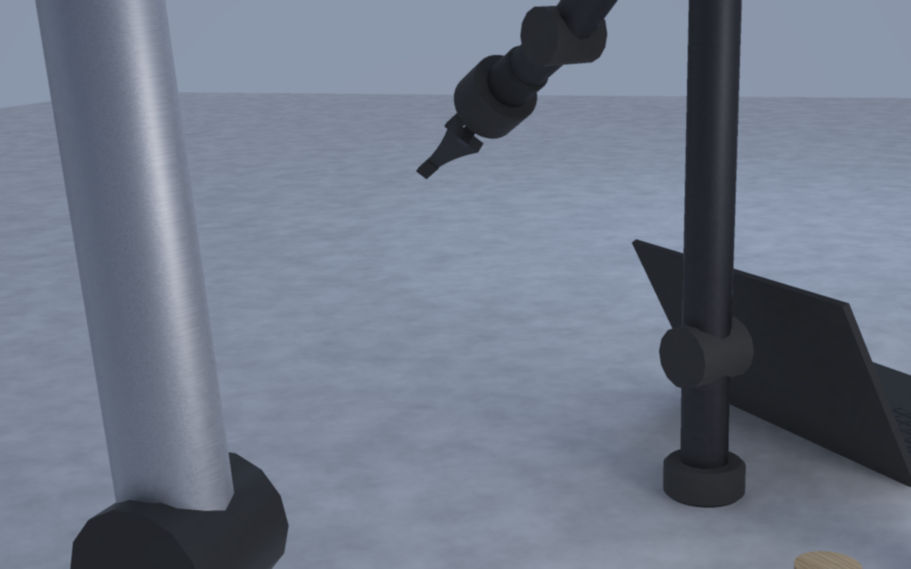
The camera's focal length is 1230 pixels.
### Checking: how far is the laptop @ (806, 367) from my camera right now?
~126 centimeters

### How far is the spot at pixel (872, 282) from me, looking through this camera?
~204 centimeters

### Range to the spot at pixel (700, 557)?
~109 centimeters

### distance the laptop @ (806, 367) and the spot at pixel (285, 561)
~56 centimeters

### depth from camera for the spot at pixel (388, 318)
~192 centimeters

